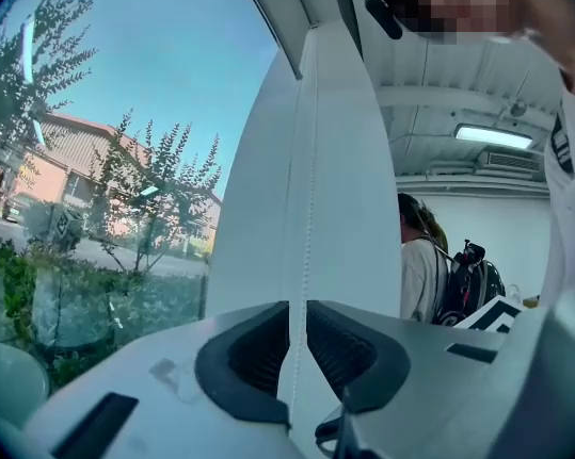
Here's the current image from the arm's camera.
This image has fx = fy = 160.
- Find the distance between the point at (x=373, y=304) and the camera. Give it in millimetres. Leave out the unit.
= 198
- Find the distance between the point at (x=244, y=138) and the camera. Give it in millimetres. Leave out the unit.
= 401
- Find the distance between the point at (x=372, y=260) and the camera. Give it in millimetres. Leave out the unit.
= 212
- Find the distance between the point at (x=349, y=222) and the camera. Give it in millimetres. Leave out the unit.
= 238
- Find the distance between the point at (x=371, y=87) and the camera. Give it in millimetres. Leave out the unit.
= 272
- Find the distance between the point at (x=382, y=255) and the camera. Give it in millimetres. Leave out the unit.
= 207
